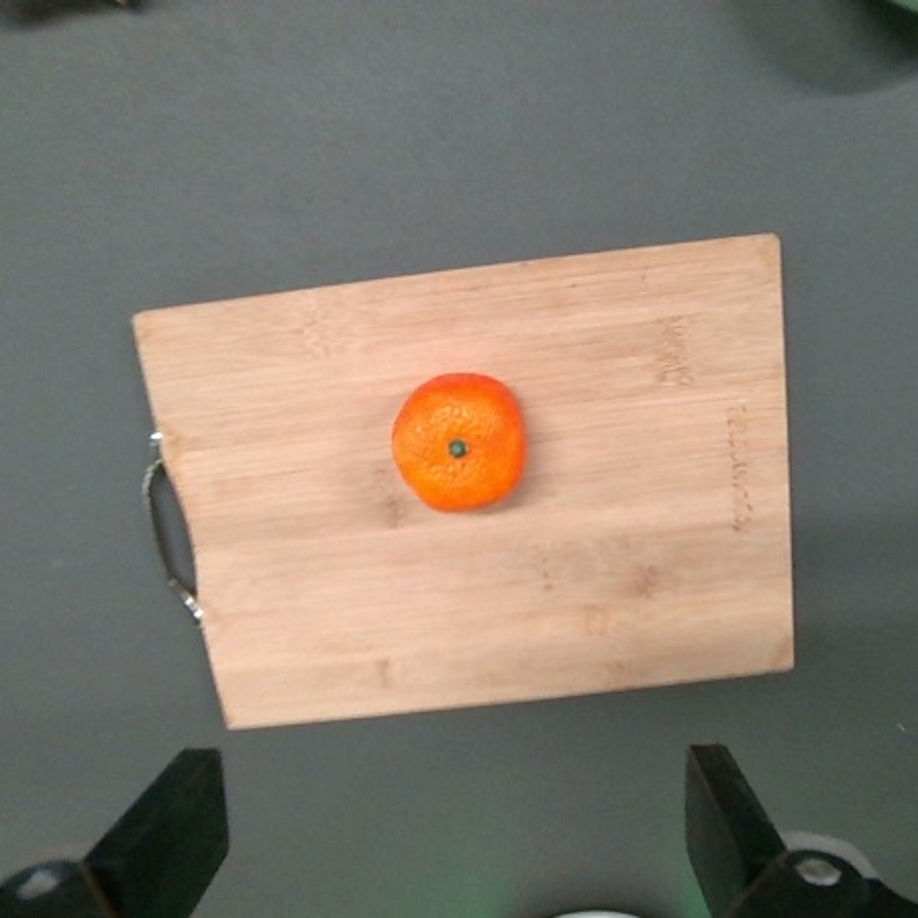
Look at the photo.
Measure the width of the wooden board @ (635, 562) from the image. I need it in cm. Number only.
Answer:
32.6
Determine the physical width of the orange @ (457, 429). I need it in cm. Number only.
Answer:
6.2
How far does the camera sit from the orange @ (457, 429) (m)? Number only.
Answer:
0.361
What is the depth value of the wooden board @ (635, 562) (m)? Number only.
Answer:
0.436
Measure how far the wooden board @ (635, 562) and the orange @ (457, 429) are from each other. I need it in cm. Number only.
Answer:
13.6
